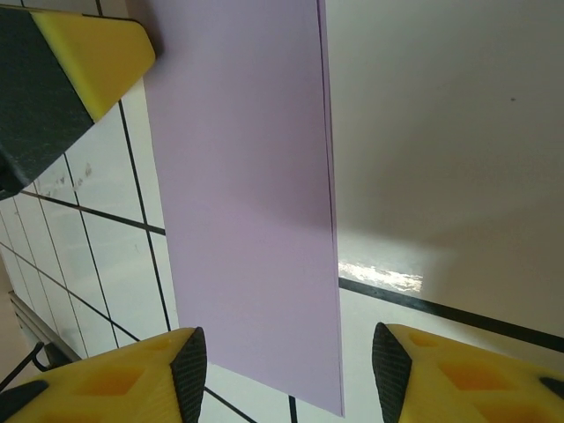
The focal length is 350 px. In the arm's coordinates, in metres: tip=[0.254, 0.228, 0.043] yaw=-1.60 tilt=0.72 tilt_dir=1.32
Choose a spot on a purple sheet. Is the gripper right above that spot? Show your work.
Purple sheet: pixel (233, 85)
Spot straight below the gripper: (352, 293)
Error right in the image: about -0.049 m
Error up in the image: about 0.068 m
Image right, in the arm's axes = (cos(yaw), sin(yaw)) = (cos(-1.60), sin(-1.60)) = (-0.029, -1.000)
Image up, in the arm's axes = (-sin(yaw), cos(yaw)) = (1.000, -0.029)
Move = error right * image right + error up * image up = -0.049 * (-0.029, -1.000) + 0.068 * (1.000, -0.029) = (0.069, 0.047) m
New position = tip + move = (0.254, 0.228) + (0.069, 0.047) = (0.323, 0.275) m
Distance to move = sqrt(0.069^2 + 0.047^2) = 0.083 m
Lined up (within 0.02 m)? 0.083 >= 0.02, so no
